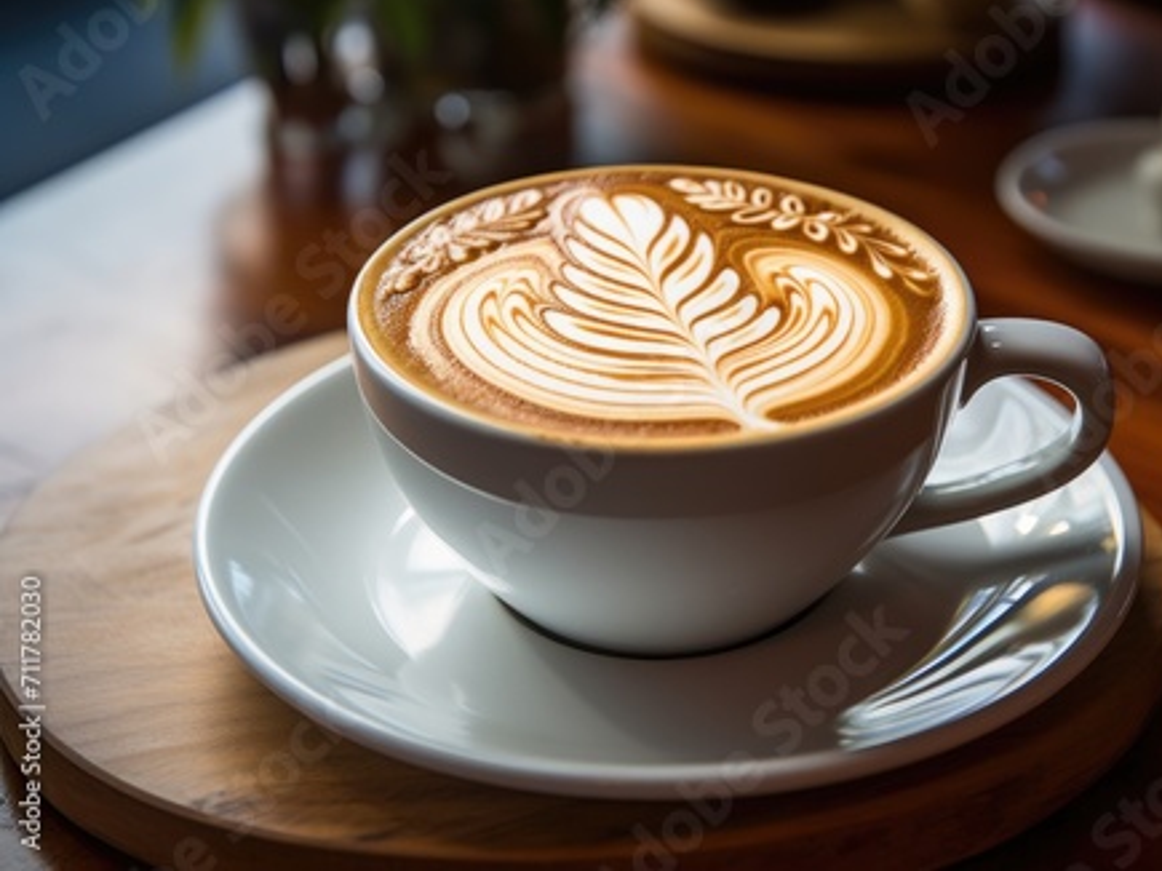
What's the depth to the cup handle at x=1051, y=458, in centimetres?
Around 45.2 cm.
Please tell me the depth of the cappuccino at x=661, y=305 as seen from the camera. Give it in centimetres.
Around 44.9 cm.
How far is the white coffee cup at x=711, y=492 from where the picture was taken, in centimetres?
Around 40.6 cm.
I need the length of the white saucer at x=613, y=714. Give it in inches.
Around 5.8 in.
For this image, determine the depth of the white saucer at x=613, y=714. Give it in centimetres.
Around 42.2 cm.
